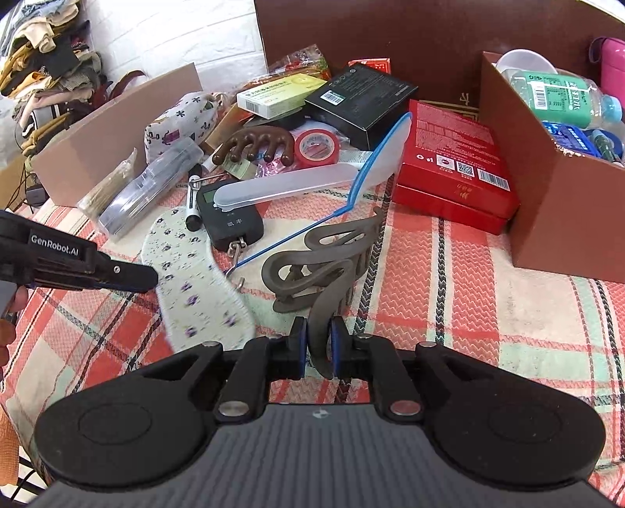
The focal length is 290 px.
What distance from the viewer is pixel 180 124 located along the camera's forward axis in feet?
0.964

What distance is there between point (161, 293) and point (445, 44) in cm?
45.4

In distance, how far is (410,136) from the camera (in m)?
0.221

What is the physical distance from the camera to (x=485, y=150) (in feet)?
0.738

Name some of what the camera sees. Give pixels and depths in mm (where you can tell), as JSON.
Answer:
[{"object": "plaid cloth", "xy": [488, 313], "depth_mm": 168}, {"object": "red box", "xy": [453, 156], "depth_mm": 210}, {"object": "green bottle", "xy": [555, 98]}, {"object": "brown container", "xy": [555, 203], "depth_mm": 138}]

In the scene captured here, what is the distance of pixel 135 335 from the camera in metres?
0.191

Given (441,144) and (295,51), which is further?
(295,51)

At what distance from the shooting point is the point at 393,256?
208 mm

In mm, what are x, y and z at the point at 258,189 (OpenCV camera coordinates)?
(-56, -59, 253)

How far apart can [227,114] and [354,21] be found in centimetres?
23.2

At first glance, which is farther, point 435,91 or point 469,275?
point 435,91

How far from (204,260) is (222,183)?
8.8cm

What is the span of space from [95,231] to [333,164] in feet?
1.053

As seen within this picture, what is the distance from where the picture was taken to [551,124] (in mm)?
154

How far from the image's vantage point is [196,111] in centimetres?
30.9

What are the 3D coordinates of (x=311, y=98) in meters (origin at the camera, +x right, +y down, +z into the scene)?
(-0.012, -0.190, 0.318)

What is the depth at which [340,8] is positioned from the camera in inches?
12.28
